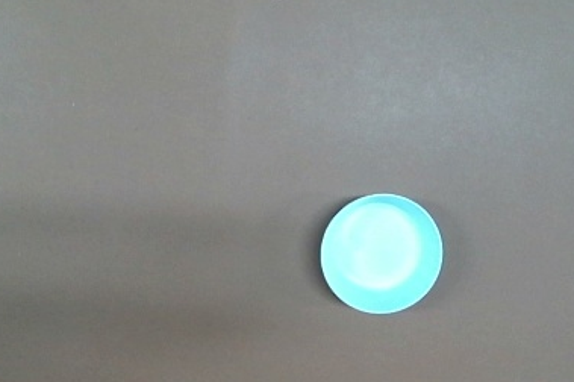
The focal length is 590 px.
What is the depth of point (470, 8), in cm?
56.2
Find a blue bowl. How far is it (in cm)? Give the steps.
Position in the image: (382, 238)
Edge pixels: (321, 253), (441, 253)
Apparent span = 441 - 321 = 120 px
Real span ≈ 12.0 cm
Depth = focal length * real span / apparent span = 590 * 12.0 / 120 = 59.0 cm
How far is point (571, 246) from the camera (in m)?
0.611
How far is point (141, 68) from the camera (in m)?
0.581
